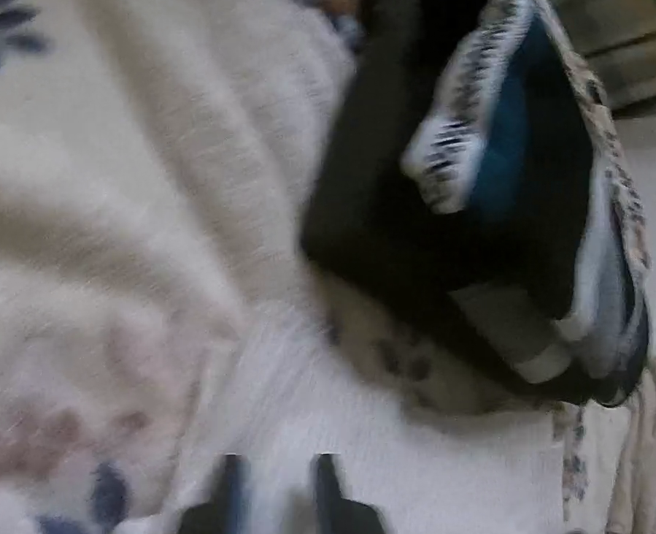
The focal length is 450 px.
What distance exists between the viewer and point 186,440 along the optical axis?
0.443ft

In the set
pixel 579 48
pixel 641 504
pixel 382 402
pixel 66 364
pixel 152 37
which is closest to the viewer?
pixel 66 364

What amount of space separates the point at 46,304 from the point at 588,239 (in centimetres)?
22.1

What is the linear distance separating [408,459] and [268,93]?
179 millimetres

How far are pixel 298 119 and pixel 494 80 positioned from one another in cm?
8.7

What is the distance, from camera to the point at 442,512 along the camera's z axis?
0.639 feet

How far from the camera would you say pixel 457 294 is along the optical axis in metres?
0.19

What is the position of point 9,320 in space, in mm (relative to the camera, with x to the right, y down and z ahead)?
(-91, 12, 105)

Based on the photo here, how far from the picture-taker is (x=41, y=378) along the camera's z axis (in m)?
0.11

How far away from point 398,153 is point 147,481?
15.0cm

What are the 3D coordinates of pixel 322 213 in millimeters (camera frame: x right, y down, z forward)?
(-2, -22, 181)

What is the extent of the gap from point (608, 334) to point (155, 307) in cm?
23.1

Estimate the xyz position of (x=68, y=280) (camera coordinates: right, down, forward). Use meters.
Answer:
(-0.077, 0.001, 0.119)

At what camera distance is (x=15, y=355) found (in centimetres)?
10.4

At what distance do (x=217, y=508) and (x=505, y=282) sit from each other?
0.473 feet

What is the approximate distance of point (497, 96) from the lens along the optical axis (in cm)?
15.6

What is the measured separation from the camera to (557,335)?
0.20m

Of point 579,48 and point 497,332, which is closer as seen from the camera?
point 497,332

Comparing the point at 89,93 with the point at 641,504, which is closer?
the point at 89,93

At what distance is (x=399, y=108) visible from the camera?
18.9 centimetres

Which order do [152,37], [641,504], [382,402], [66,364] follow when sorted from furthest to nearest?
1. [641,504]
2. [382,402]
3. [152,37]
4. [66,364]

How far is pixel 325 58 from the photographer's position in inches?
8.80

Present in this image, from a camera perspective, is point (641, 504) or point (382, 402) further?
point (641, 504)
